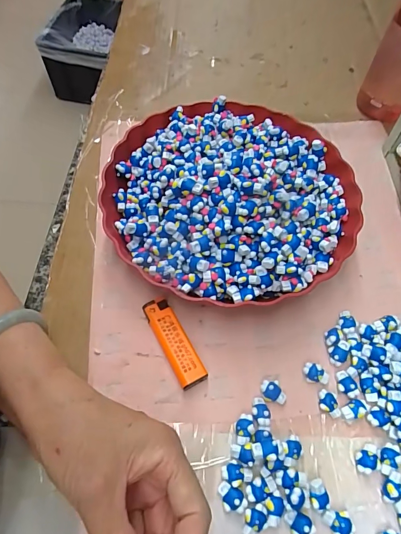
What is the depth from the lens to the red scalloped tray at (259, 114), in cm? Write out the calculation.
Opposite edges: (98, 202), (363, 202)
Real span across the line of sight ≈ 26.1 cm
Span in pixels = 363 − 98 = 265 px
Focal length ≈ 360 px
Depth = focal length × real span ÷ span in pixels = 360 × 26.1 ÷ 265 = 35.5 cm
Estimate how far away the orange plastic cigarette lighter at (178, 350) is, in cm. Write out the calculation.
Opposite edges: (153, 300), (196, 384)
Real span across the line of sight ≈ 8.1 cm
Span in pixels = √((196 − 153)² + (384 − 300)²) = 94 px
Depth = focal length × real span ÷ span in pixels = 360 × 8.1 ÷ 94 = 31.0 cm
